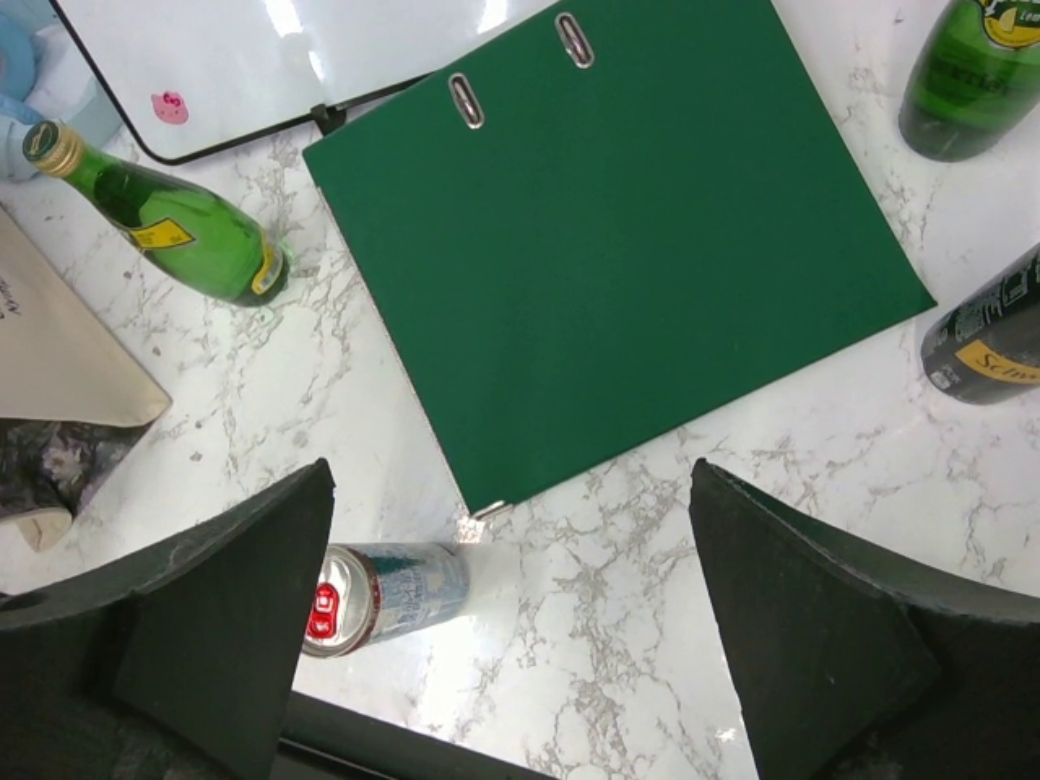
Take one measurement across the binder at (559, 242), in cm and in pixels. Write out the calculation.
True size ≈ 31.1 cm
Endpoints: (385, 325), (827, 116)
Apparent size = √((827 − 385)² + (325 − 116)²) = 489 px
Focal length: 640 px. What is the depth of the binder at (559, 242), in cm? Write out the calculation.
Depth = focal length × true size / apparent size = 640 × 31.1 / 489 = 40.7 cm
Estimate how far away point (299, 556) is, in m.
0.127
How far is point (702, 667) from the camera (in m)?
0.369
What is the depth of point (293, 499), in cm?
12.3
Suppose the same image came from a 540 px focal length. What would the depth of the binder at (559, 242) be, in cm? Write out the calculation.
Depth = focal length × true size / apparent size = 540 × 31.1 / 489 = 34.3 cm
